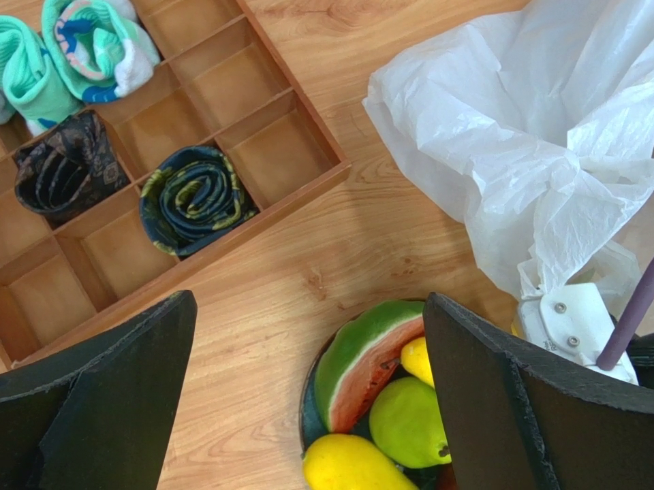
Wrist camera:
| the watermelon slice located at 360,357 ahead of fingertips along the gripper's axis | 0.080 metres |
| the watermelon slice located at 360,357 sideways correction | right 0.040 metres |
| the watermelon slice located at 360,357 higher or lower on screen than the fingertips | lower |
